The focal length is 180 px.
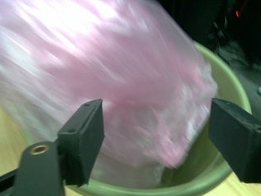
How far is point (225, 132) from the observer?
0.275 feet

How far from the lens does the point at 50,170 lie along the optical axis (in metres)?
0.057

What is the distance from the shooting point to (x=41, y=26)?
0.149 metres

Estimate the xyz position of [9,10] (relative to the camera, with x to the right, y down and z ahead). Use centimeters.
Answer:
(-9.4, -6.9, 14.4)

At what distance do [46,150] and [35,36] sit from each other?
0.389 ft

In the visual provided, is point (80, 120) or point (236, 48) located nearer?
point (80, 120)

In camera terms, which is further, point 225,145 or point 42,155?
point 225,145

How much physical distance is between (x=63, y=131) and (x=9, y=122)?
361mm

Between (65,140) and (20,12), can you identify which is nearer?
(65,140)

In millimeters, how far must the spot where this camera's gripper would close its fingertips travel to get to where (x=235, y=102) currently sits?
118

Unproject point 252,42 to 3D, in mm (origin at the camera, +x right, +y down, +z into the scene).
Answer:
(1081, -488, 1495)

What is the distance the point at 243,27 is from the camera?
167.4 centimetres

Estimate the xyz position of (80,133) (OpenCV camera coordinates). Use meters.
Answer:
(-0.019, 0.014, 0.071)

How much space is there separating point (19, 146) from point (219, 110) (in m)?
0.354

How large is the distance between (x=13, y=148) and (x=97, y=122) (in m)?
0.313

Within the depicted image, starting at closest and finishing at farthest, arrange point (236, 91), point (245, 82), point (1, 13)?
point (1, 13) → point (236, 91) → point (245, 82)

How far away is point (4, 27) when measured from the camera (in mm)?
145

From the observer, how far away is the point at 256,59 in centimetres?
142.0

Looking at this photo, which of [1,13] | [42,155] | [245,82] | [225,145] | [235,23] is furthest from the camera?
[235,23]

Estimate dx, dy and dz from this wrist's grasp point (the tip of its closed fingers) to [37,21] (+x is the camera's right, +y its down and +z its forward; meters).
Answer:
(-0.091, -0.070, 0.036)

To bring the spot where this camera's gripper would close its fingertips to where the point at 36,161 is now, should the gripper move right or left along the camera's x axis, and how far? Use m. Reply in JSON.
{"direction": "left", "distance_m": 0.047}

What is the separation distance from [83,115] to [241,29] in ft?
6.859

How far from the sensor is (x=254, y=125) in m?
0.069

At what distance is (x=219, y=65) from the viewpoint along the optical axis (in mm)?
208

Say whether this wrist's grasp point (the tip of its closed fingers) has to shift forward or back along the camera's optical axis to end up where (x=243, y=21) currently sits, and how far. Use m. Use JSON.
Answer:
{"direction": "forward", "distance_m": 1.567}

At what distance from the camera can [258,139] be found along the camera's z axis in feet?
0.212
